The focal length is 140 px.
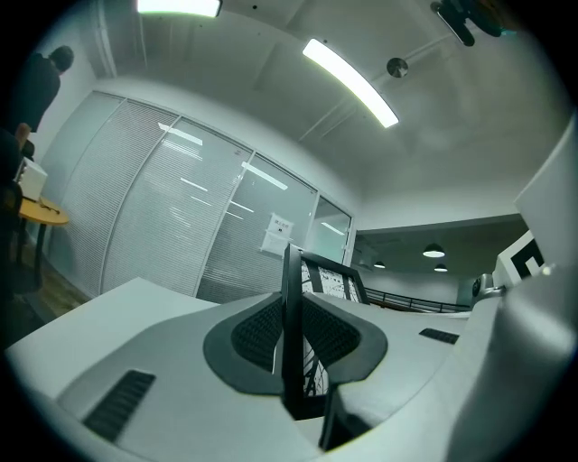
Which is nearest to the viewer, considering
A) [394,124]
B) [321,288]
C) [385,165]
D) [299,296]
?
[299,296]

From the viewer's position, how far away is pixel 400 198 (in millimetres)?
2030

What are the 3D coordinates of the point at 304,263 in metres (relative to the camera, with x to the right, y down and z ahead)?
(0.016, 0.037, 0.144)

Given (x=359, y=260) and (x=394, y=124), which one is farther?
(x=359, y=260)

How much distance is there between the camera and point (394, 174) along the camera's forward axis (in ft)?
7.403

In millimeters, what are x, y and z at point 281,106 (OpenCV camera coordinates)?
(-149, -2186, 1921)

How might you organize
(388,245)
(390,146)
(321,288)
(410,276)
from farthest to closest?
1. (388,245)
2. (410,276)
3. (390,146)
4. (321,288)

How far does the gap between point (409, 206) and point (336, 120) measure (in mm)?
1960

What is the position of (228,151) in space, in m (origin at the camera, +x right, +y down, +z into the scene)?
(-0.773, -1.000, 1.515)

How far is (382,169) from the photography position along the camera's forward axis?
253.0 centimetres

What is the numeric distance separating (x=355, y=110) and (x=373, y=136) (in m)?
0.797

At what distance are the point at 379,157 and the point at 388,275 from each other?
613.3 centimetres

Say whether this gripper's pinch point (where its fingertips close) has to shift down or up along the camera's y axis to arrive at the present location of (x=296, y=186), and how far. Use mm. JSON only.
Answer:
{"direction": "up", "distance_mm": 701}

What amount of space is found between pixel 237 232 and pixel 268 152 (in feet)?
3.927

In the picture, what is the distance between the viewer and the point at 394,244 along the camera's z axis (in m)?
5.974

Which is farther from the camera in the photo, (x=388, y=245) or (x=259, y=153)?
(x=388, y=245)

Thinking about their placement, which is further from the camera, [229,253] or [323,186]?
[323,186]

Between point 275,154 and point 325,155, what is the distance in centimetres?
105.4

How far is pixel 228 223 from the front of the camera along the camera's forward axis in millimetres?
1479

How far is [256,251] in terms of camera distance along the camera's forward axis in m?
1.620

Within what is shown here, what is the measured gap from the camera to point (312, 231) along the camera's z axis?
2.150 metres

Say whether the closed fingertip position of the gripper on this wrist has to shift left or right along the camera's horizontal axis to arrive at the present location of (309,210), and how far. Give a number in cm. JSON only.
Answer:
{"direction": "right", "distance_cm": 29.3}

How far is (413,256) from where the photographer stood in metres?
5.152

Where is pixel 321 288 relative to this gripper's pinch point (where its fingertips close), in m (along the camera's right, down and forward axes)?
(0.025, 0.008, 0.024)

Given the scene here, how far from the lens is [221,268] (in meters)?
1.406

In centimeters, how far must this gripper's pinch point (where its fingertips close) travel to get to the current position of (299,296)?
0.7

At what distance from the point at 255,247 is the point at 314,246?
39.15 inches
